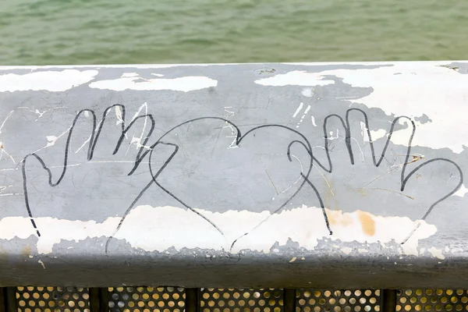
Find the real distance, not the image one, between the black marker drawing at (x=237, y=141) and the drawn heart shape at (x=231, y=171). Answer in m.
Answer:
around 0.041 meters
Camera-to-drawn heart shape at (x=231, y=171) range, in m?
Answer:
around 0.758 meters
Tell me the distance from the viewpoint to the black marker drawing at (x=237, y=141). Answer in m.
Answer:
around 0.782 meters
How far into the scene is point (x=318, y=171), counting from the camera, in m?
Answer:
around 0.754 meters
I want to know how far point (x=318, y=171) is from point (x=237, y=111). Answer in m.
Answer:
around 0.123 meters
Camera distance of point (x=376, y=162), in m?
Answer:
around 0.757 meters
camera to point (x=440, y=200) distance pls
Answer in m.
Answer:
around 0.724 meters
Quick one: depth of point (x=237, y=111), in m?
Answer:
around 0.807 meters
